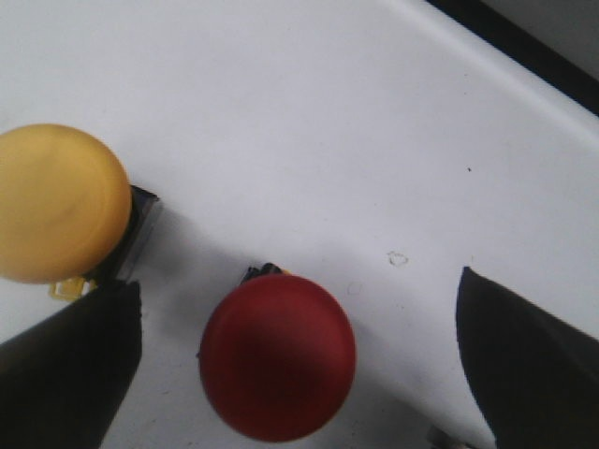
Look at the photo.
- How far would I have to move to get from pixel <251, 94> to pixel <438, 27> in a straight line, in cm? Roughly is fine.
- The distance is about 10 centimeters.
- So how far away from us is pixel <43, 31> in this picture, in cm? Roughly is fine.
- Pixel <43, 31> sits about 19 centimeters away.
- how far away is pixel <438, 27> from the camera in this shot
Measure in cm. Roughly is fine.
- The camera is 22 centimeters from pixel <438, 27>.
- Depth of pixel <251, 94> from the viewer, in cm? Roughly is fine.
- Its depth is about 20 centimeters.
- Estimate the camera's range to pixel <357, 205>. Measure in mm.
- It's about 199 millimeters away.
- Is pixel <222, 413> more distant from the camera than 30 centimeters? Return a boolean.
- false
